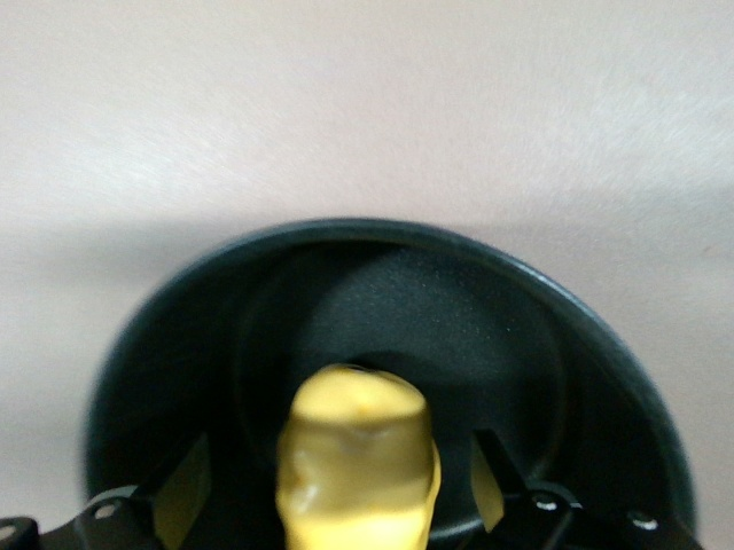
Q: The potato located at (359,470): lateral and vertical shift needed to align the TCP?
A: 0.7 centimetres to the right / 0.5 centimetres down
